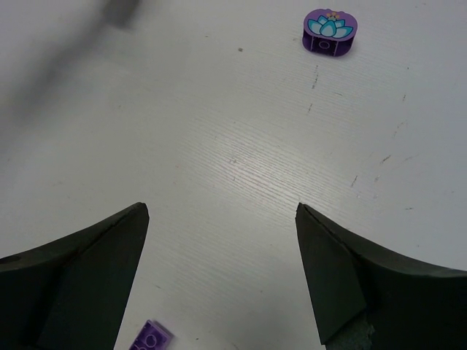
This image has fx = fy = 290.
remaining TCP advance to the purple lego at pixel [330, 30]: 0.270m
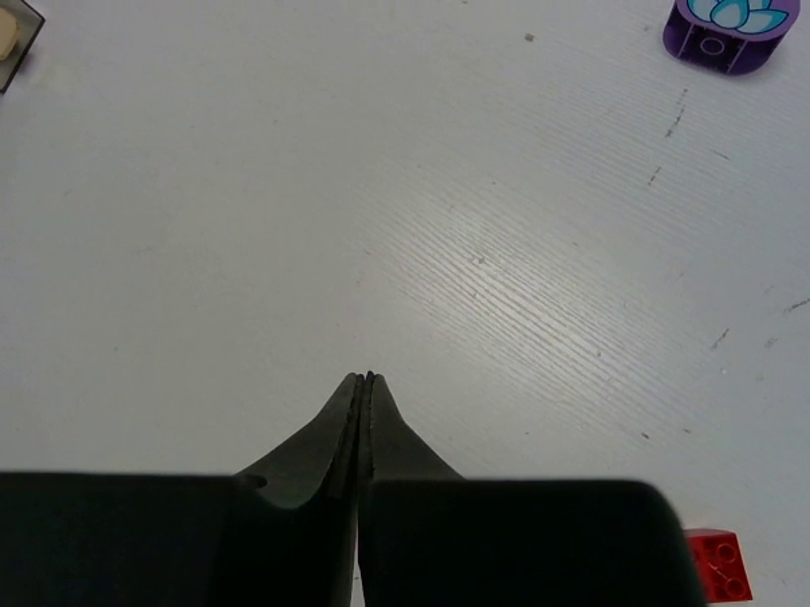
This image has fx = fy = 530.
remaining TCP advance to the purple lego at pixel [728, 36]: 0.235m
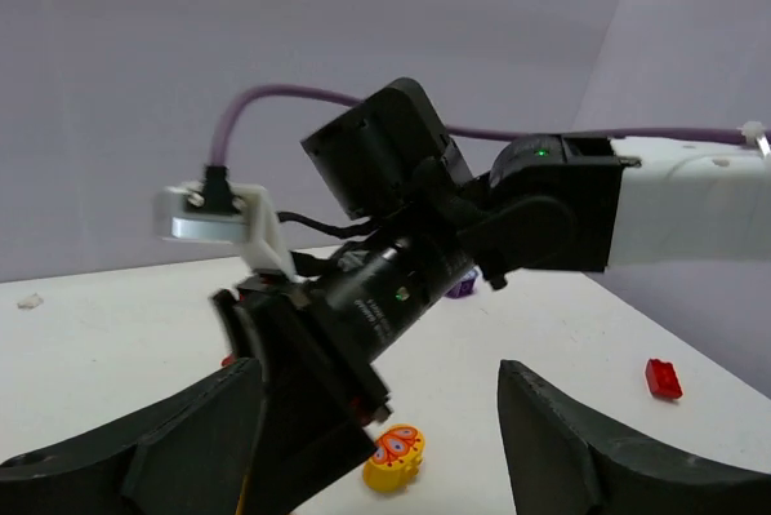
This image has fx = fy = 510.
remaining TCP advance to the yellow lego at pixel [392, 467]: 0.096m
